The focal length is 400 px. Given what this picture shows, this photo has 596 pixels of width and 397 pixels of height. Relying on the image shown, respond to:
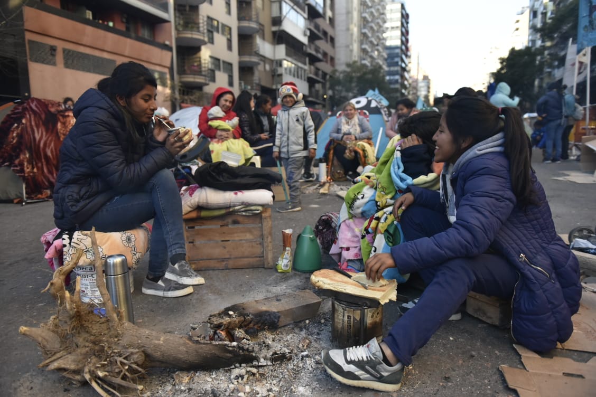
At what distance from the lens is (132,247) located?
9.29ft

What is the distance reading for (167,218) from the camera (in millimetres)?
2943

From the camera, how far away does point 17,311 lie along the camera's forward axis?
2.83 m

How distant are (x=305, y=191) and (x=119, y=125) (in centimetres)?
552

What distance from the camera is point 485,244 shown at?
191cm

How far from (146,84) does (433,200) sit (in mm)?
2109

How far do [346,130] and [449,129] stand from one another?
6660 millimetres

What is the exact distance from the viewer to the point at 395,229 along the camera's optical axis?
9.39 feet

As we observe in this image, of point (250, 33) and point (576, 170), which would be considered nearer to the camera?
point (576, 170)

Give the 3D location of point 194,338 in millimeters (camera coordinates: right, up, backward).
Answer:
(-519, -703, -2020)

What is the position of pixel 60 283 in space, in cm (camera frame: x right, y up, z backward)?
(-116, -42, -196)

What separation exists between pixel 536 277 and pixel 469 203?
1.69ft

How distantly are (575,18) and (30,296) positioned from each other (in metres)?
32.6

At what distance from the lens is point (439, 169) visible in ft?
9.57

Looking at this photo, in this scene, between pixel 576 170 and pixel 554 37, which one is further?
pixel 554 37

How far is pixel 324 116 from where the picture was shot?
15.1m

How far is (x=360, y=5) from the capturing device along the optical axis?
6962 cm

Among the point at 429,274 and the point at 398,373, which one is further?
the point at 429,274

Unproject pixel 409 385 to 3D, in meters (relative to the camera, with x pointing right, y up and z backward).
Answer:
(0.53, -0.89, -1.92)

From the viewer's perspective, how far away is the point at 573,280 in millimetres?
2082

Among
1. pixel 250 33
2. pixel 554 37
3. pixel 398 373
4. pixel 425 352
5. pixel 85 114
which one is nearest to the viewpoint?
pixel 398 373

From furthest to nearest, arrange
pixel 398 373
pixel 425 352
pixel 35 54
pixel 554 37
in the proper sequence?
pixel 554 37 → pixel 35 54 → pixel 425 352 → pixel 398 373

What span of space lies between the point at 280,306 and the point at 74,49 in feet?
65.5
